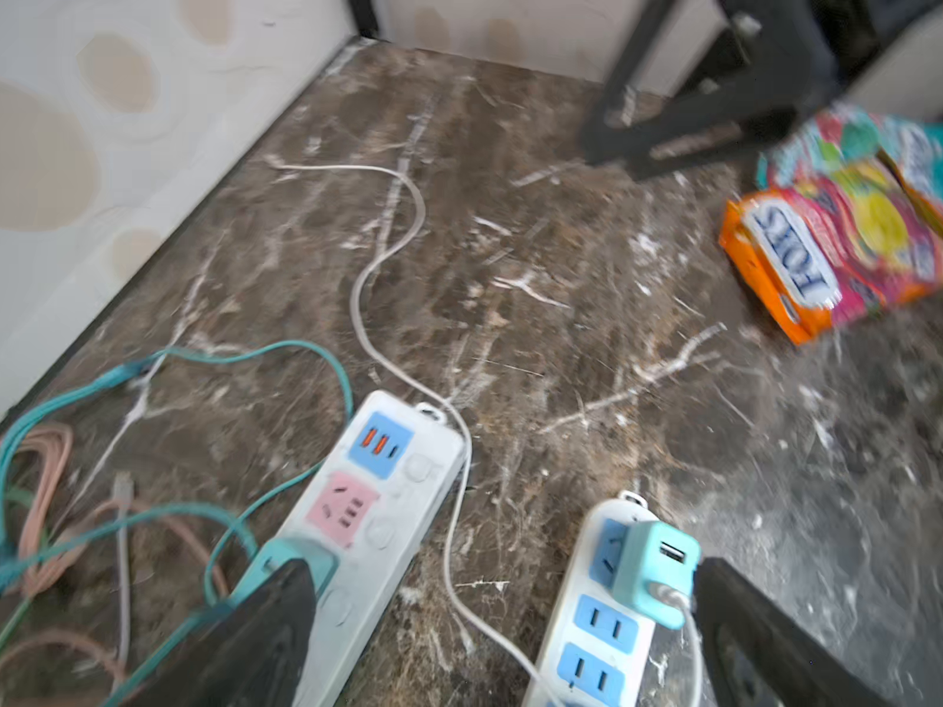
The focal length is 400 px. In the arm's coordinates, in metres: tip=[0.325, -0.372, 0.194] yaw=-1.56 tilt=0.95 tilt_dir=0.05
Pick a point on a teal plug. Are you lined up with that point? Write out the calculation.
Teal plug: pixel (657, 572)
Spot straight below the gripper: (519, 580)
Error right in the picture ~ 0.068 m
Error up in the picture ~ 0.002 m
Picture right, in the arm's axes = (cos(yaw), sin(yaw)) = (cos(-1.56), sin(-1.56)) = (0.011, -1.000)
Picture up, in the arm's axes = (-sin(yaw), cos(yaw)) = (1.000, 0.011)
Move = error right * picture right + error up * picture up = 0.068 * (0.011, -1.000) + 0.002 * (1.000, 0.011) = (0.003, -0.068) m
Goal = tip + move = (0.325, -0.372) + (0.003, -0.068) = (0.328, -0.440) m
Length of the move = sqrt(0.003**2 + (-0.068)**2) = 0.068 m
Lined up (within 0.02 m)? 0.068 >= 0.02, so no
